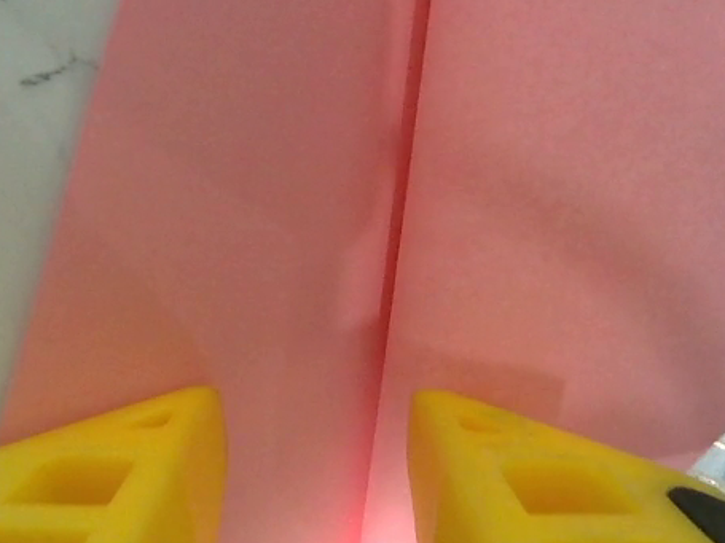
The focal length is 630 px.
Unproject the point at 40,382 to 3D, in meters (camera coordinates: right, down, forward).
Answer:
(-0.038, 0.013, 0.072)

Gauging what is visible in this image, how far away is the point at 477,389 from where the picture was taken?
0.106 meters

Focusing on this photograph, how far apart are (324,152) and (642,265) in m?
0.053

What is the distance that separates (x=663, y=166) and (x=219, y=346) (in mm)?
73

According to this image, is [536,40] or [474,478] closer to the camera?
[474,478]

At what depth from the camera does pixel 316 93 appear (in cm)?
8.5

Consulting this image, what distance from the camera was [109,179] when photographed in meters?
0.070

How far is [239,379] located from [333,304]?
0.76 inches

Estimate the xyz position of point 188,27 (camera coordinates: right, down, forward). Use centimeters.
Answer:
(-2.1, -2.9, 7.0)

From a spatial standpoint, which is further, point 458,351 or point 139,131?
point 458,351

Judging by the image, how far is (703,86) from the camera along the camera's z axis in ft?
0.321

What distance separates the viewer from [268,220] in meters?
0.087

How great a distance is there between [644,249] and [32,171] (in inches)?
3.47

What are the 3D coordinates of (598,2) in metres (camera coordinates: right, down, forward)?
(0.037, -0.042, 0.097)

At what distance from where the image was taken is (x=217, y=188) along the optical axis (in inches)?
3.13

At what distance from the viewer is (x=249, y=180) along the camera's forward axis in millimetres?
82

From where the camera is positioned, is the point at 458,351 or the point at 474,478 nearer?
the point at 474,478

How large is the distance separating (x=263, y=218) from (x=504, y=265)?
41 mm

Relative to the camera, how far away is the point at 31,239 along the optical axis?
6.6cm

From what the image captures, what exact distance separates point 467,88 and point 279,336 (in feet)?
0.162

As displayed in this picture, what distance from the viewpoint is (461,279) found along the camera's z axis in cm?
10.5
